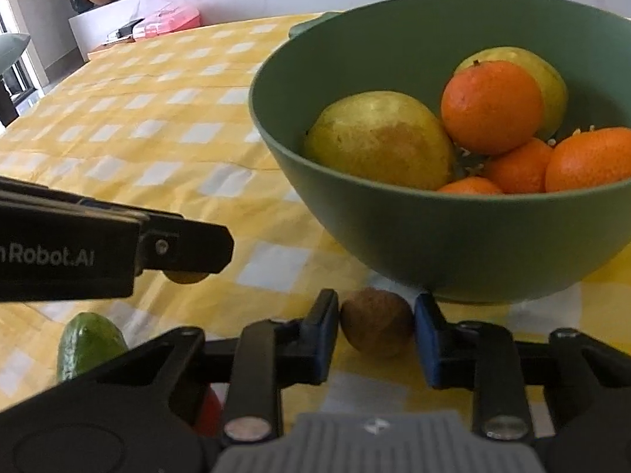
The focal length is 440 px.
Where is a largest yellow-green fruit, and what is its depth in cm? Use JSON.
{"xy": [385, 138], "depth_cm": 17.4}
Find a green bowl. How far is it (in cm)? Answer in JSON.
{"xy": [477, 249], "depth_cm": 12.2}
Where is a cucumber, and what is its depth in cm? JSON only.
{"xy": [92, 339], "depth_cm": 14.3}
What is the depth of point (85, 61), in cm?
210.3
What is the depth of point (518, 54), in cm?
21.2
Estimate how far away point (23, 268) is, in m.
0.077
